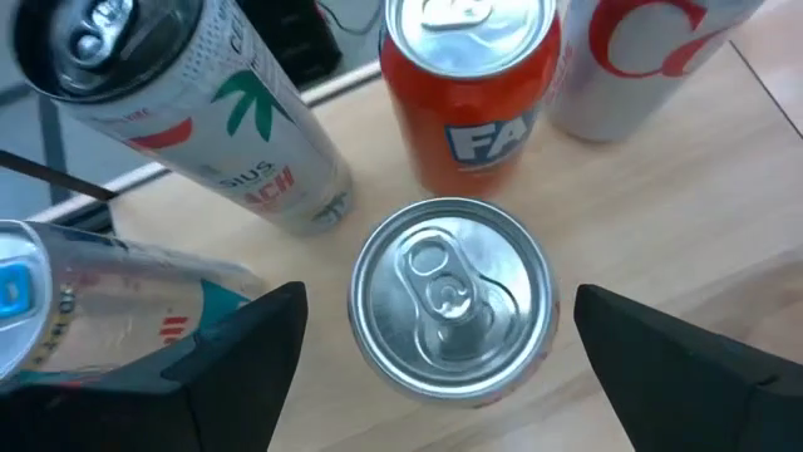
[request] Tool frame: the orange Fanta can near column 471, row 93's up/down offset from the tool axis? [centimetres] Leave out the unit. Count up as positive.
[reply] 5.2
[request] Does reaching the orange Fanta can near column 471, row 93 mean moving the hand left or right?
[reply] right
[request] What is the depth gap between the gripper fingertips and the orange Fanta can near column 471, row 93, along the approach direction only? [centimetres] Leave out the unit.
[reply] 3.8
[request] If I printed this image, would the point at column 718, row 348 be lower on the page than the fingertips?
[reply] yes
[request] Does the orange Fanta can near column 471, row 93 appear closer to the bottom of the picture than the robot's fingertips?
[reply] no
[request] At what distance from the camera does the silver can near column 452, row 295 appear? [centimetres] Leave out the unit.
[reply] 10.8
